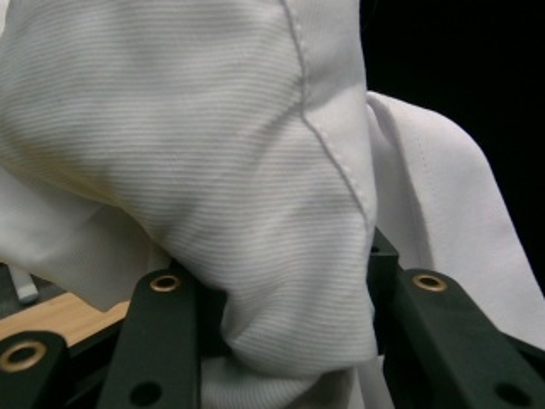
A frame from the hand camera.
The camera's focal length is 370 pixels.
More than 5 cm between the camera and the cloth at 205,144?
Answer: yes
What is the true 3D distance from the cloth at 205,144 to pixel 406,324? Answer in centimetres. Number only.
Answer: 5.0
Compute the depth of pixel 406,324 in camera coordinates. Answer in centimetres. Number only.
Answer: 7.2
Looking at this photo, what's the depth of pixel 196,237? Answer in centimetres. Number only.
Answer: 7.1
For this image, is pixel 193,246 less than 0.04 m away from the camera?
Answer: no
